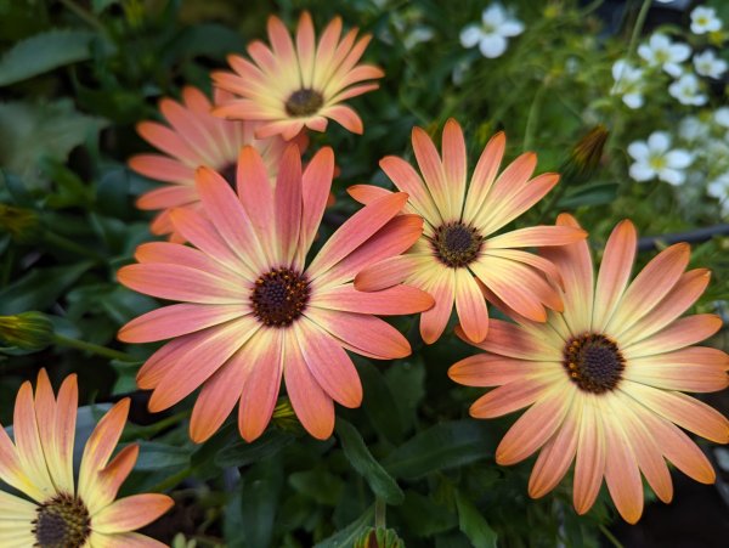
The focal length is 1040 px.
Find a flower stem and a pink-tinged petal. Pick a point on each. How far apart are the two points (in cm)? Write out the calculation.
Flower stem: pixel (92, 348), depth ≈ 23.8 cm
Pink-tinged petal: pixel (181, 283), depth ≈ 21.8 cm
Difference across the image ≈ 2.8 cm
Depth difference = 23.8 − 21.8 = 2.0 cm
Total distance = √(difference across the image² + depth difference²) = √(2.8² + 2.0²) = 3.4 cm
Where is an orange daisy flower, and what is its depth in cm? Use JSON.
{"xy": [267, 299], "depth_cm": 22.5}
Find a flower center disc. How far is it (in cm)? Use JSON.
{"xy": [593, 362], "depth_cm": 22.0}
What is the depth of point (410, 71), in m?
0.332
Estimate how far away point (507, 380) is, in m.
0.209
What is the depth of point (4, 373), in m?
0.293
